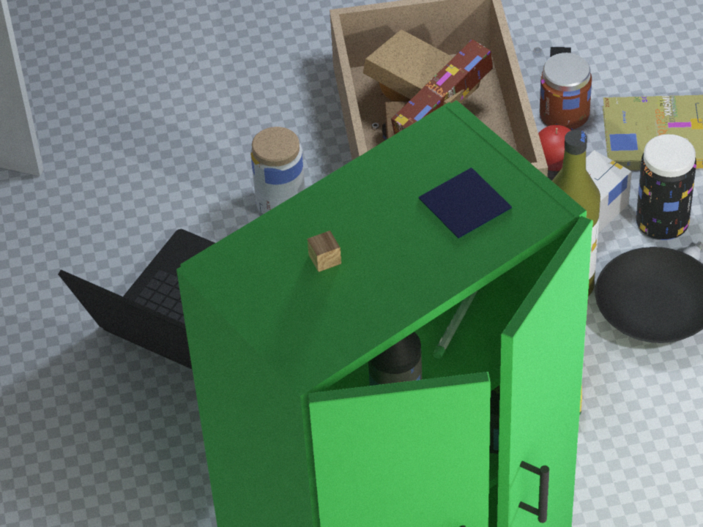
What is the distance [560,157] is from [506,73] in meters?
0.168

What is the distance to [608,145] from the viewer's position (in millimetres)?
3232

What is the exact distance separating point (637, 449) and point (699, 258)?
353 millimetres

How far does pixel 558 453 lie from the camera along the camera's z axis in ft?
8.565

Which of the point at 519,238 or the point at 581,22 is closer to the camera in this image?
the point at 519,238

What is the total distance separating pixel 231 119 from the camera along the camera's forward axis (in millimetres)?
3326

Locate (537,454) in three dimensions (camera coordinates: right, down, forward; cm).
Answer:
(21.6, 22.2, 252.2)

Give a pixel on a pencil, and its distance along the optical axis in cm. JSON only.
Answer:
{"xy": [453, 326], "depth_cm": 251.0}

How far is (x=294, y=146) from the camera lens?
3106 mm

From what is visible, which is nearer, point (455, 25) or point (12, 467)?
point (12, 467)

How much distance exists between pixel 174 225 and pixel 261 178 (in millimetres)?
160

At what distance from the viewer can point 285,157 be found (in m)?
3.094

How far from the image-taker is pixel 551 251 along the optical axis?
244.8 cm

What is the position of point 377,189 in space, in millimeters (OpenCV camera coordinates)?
(29, -81, 2398)

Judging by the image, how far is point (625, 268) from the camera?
3079mm

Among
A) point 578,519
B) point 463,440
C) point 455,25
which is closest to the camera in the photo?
point 463,440

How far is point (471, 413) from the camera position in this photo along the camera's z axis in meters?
2.259

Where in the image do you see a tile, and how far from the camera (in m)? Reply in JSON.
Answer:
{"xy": [465, 203], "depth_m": 2.377}

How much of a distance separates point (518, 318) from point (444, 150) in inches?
10.02
